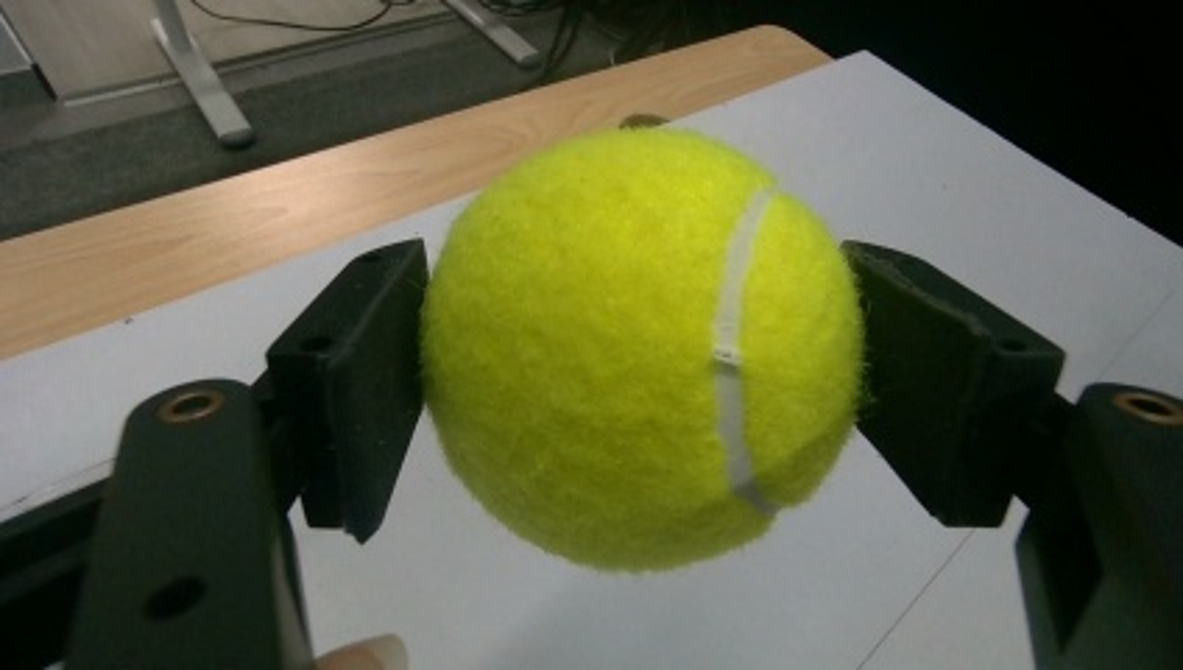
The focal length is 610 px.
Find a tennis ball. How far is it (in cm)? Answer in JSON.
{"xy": [637, 341], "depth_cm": 7.7}
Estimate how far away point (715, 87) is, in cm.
51.0
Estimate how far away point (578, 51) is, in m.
1.79
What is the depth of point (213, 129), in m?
1.29
